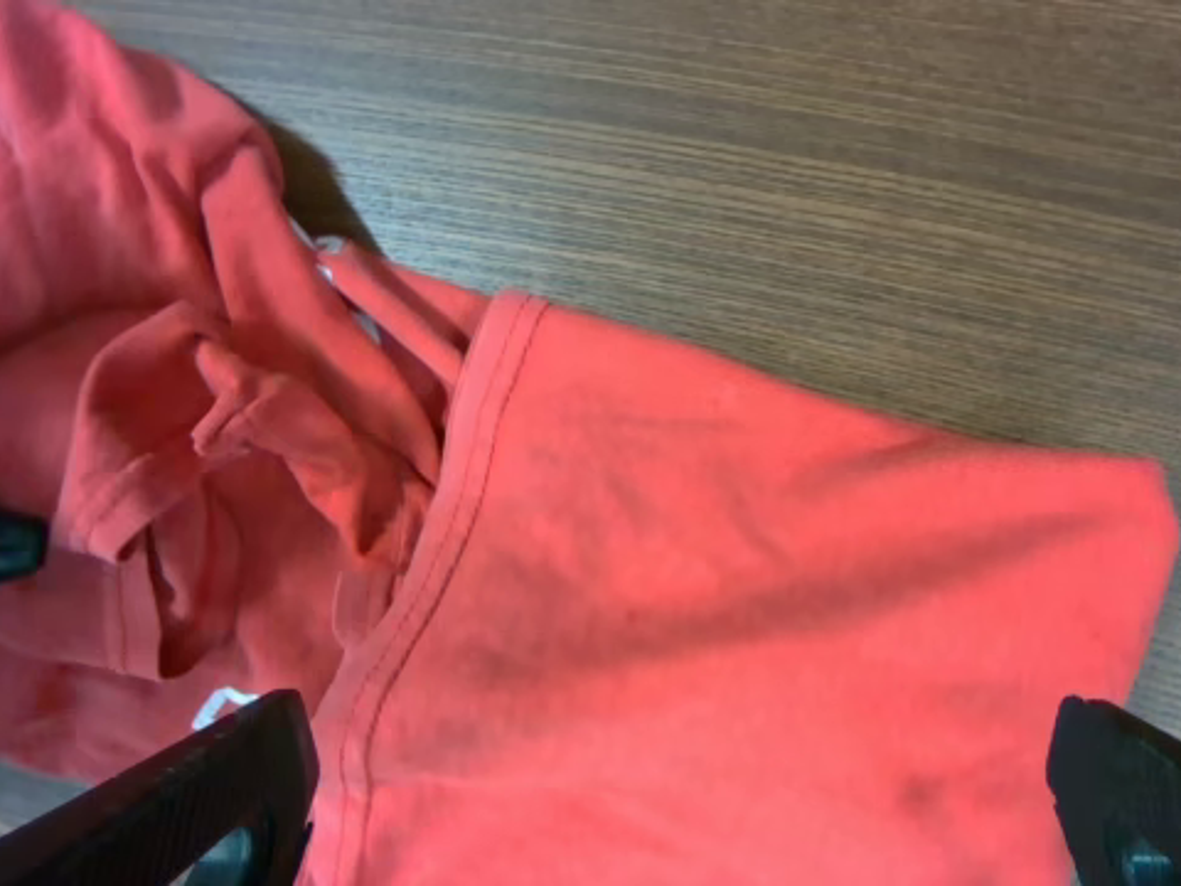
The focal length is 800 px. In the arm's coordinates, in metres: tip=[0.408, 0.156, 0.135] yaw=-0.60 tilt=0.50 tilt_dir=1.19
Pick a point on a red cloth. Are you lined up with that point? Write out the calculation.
Red cloth: pixel (682, 616)
Where the gripper would land: (757, 591)
Gap right in the image ≈ -0.022 m
Gap up in the image ≈ -0.009 m
Image right, in the arm's axes = (cos(yaw), sin(yaw)) = (cos(-0.60), sin(-0.60)) = (0.825, -0.565)
Image up, in the arm's axes = (-sin(yaw), cos(yaw)) = (0.565, 0.825)
Move = gap right · image right + gap up · image up = -0.022 · (0.825, -0.565) + (-0.009) · (0.565, 0.825) = (-0.023, 0.005) m
Goal = tip + move = (0.408, 0.156) + (-0.023, 0.005) = (0.385, 0.161) m
Length of the move = √((-0.023)² + 0.005²) = 0.024 m
Lined up (within 0.02 m)? 0.024 ≥ 0.02, so no
